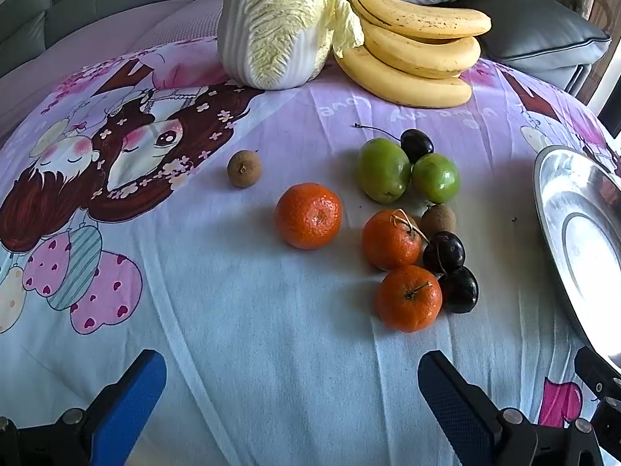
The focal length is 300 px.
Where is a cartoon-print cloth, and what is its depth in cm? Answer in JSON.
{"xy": [107, 237], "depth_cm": 20.1}
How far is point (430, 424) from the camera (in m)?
0.14
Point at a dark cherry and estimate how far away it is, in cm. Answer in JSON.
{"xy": [457, 285], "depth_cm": 15.4}
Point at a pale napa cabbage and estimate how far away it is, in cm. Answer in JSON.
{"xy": [287, 11], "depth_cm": 17.0}
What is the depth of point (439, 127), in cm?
23.7
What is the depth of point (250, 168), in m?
0.20
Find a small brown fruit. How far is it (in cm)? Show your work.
Position in the image: (244, 169)
Edge pixels: (227, 169), (261, 169)
Size in pixels = 261 − 227 = 34 px
True size ≈ 2.4 cm
Distance = focal length × true size ÷ size in pixels = 300 × 2.4 ÷ 34 = 21.2 cm
